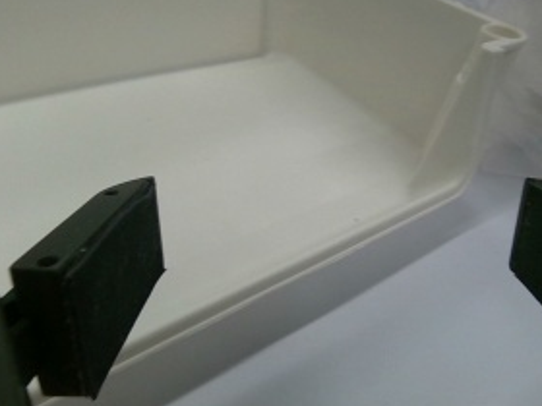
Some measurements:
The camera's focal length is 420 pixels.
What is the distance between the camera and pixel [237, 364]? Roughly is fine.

15 centimetres

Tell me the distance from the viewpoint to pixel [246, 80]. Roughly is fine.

29 centimetres

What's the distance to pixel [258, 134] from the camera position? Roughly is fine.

24 centimetres

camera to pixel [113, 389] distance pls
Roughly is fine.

14 centimetres

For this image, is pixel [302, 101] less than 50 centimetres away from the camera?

yes

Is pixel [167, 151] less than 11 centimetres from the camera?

no

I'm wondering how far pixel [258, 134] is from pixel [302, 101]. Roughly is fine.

5 centimetres

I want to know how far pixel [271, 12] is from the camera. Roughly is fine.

30 centimetres

